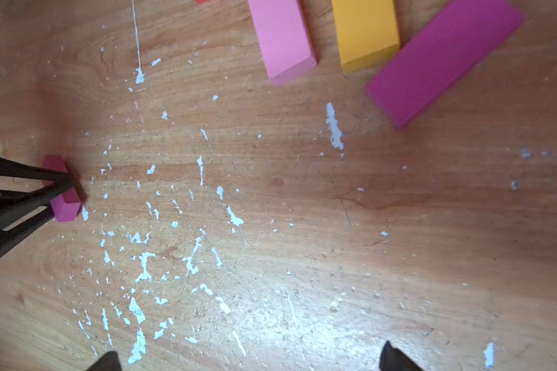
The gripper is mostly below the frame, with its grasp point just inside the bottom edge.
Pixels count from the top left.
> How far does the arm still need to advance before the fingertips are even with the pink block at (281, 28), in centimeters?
13.2 centimeters
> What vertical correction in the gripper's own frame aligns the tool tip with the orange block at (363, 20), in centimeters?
Up by 10.8 centimeters
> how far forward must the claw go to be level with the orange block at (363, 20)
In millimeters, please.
111 millimeters
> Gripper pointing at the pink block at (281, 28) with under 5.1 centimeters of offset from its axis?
No
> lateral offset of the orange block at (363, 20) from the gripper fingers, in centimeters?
Right by 5.8 centimeters
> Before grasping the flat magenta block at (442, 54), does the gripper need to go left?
No
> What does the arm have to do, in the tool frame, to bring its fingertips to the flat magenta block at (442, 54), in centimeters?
Right by 9.1 centimeters; up by 9.2 centimeters; forward by 8.7 centimeters
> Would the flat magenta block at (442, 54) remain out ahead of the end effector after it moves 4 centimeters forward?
Yes
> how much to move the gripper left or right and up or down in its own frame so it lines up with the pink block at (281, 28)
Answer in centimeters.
Right by 1.6 centimeters; up by 10.7 centimeters
